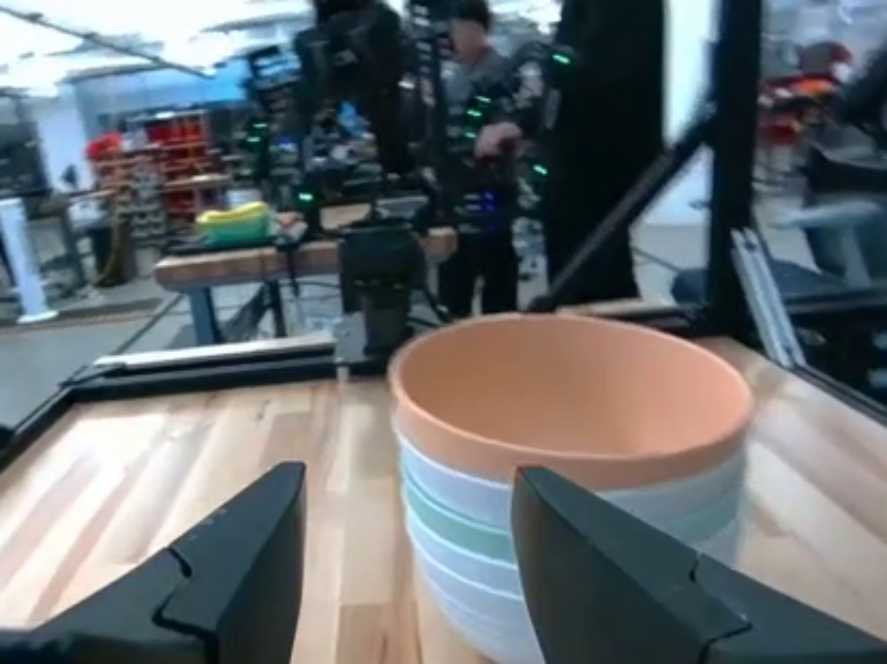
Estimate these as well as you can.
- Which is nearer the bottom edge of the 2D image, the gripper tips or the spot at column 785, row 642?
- The spot at column 785, row 642.
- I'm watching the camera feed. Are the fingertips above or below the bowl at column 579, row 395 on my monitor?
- Below.
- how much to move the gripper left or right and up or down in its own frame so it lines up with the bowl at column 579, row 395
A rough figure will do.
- 104 millimeters to the right, then 76 millimeters down.
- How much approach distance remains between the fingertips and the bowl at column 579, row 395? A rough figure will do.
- Roughly 241 millimeters.
